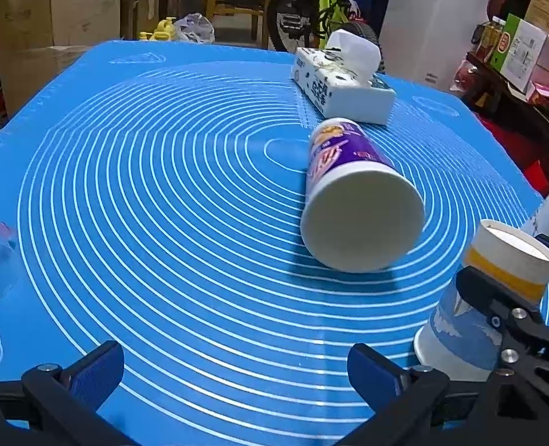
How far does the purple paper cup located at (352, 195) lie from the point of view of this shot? 21.9cm
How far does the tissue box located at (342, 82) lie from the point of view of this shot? 40.0cm
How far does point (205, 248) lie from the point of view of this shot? 24.9cm
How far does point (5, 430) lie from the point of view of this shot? 5.0cm
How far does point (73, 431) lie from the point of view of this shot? 5.7cm
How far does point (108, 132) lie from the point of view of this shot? 33.1cm
